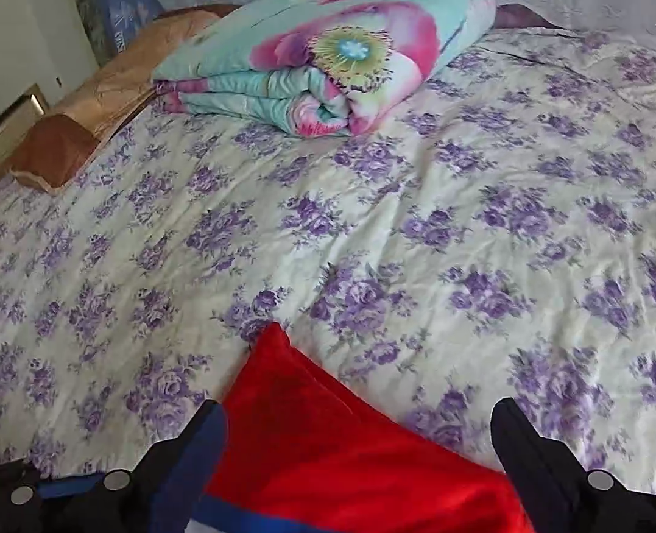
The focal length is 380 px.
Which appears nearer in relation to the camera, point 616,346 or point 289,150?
point 616,346

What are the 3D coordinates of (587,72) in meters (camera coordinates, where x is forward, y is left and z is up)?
(0.403, -0.370, 0.302)

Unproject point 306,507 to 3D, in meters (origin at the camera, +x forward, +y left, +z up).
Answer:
(0.162, 0.013, -0.121)

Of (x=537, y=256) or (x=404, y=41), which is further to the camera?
(x=404, y=41)

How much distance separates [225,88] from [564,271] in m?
0.462

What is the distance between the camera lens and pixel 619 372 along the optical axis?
0.195 metres

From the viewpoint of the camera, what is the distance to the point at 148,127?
542 mm

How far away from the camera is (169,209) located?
392 millimetres

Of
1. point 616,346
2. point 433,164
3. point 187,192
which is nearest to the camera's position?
point 616,346

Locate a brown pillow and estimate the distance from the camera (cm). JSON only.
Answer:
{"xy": [72, 132], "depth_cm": 52.5}

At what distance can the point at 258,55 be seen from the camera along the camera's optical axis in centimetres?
39.3

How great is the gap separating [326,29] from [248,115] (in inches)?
6.32

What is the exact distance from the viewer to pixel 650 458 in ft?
0.495

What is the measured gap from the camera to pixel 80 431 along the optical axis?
0.802 ft

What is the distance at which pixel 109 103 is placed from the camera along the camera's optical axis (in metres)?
0.564

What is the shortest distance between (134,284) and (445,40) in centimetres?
47.8

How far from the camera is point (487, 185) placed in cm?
33.0

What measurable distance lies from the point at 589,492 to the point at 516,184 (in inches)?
12.75
